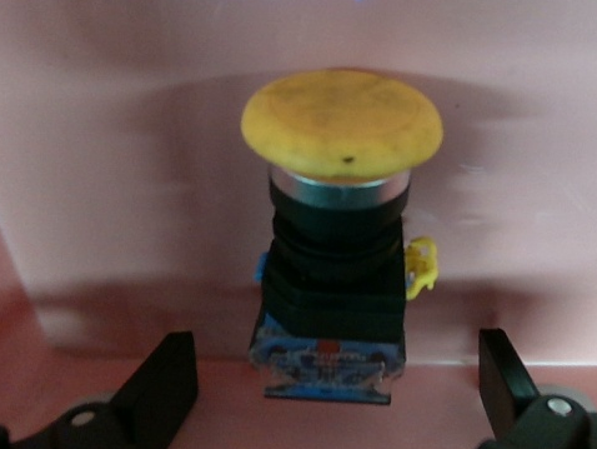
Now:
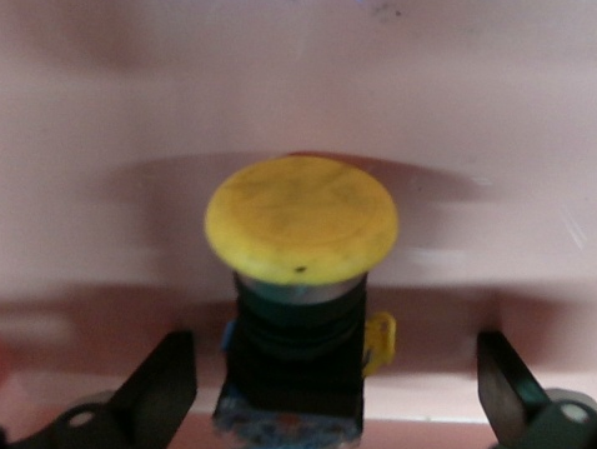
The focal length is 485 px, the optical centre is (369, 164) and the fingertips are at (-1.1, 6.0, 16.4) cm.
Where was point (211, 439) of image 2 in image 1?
[243, 391]
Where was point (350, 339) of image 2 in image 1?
[393, 256]
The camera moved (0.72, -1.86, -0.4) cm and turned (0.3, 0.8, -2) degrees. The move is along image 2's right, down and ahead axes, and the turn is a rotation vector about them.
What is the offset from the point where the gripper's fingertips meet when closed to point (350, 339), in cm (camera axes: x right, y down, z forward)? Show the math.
Match in image 1: (393, 256)
Lens distortion: small
Corrected for the turn = (393, 256) rotated by (-0.3, -0.8, 2) degrees = (383, 259)
Parallax in y = 259 - 339 = -80 px
Pixels from centre = 259 - 164 = 95 px
Depth = (focal length * move down - pixels from centre * move ahead) / parallax = (485 * (-1.86) - 95 * (-0.4)) / (-80) = (-902.1 - (-38)) / (-80) = -864.1 / (-80) = 10.8 cm
Right of the camera = (x - centre x) * depth / focal length = (350 - 369) * 10.8 / 485 = -0.4 cm
Down from the camera = (y - centre y) * depth / focal length = (339 - 164) * 10.8 / 485 = 3.9 cm
Offset = (right, down, depth) - fingertips = (-0.4, 3.9, 10.8) - (-1.1, 6.0, 16.4) = (0.7, -2.1, -5.6) cm
Would closing now pinch that exact spot? no
